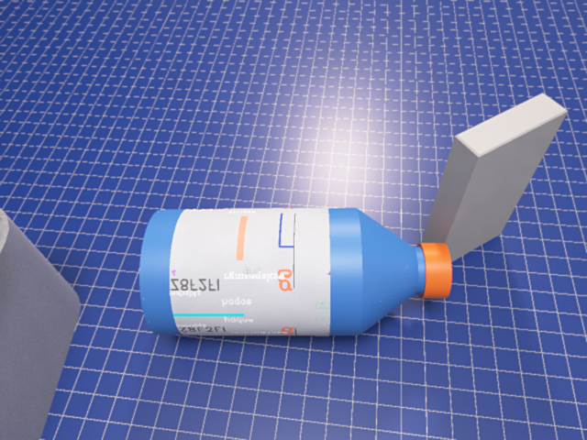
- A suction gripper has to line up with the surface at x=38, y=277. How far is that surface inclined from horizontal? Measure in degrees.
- Approximately 90°
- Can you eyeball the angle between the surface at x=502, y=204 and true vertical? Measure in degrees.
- Approximately 0°
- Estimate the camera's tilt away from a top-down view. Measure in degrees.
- Approximately 36°
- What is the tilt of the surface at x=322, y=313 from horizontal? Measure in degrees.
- Approximately 66°
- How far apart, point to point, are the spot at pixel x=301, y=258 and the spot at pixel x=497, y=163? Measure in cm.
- Approximately 10.5 centimetres
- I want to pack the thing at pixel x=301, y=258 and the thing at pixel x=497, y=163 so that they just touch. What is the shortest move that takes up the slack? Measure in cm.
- Approximately 0.4 centimetres
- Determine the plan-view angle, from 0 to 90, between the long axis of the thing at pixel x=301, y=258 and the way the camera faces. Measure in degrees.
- Approximately 85°
